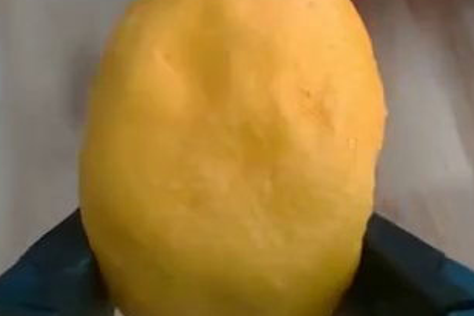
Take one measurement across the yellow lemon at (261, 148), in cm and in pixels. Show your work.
True span ≈ 4.6 cm
Edge pixels: (88, 120), (376, 167)
Apparent span = √((376 - 88)² + (167 - 120)²) = 292 px
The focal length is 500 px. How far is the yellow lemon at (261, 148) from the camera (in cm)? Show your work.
Distance = focal length × true span / apparent span = 500 × 4.6 / 292 = 7.9 cm
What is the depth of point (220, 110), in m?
0.072
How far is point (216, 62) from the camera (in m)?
0.074
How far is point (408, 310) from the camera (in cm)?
6.8
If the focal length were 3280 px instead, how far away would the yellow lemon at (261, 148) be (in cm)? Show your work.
Distance = focal length × true span / apparent span = 3280 × 4.6 / 292 = 51.7 cm
